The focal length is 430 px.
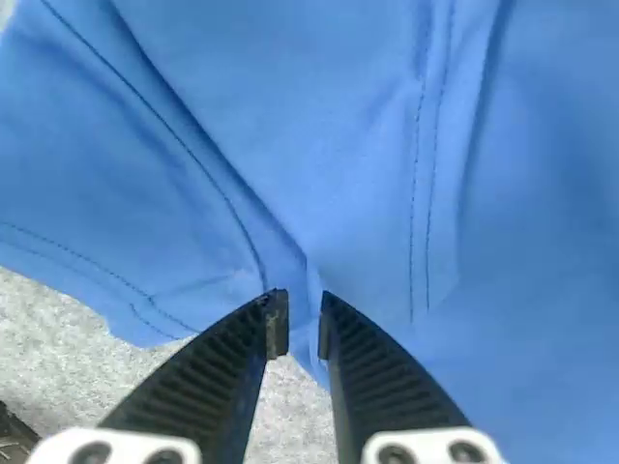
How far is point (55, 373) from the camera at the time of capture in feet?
0.70

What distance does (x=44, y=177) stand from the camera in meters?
0.14

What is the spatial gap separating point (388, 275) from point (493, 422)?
95 millimetres

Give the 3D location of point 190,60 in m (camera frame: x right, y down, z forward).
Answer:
(-0.037, -0.049, 0.125)

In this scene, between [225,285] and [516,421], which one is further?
[516,421]

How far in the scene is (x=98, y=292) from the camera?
0.16 metres

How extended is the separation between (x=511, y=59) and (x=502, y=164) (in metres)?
0.03

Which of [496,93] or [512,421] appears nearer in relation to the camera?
[496,93]

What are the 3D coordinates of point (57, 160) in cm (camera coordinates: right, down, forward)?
(-8.3, -2.3, 13.9)

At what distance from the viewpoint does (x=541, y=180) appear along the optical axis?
5.57 inches

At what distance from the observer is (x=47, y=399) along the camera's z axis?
0.23 m

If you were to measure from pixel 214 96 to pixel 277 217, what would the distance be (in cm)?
4.3

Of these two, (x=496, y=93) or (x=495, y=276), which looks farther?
(x=495, y=276)

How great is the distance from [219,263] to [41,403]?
151 millimetres

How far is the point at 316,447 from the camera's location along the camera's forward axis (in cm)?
23.2

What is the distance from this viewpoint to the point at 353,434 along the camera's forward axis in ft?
0.26

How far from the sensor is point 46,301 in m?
0.19
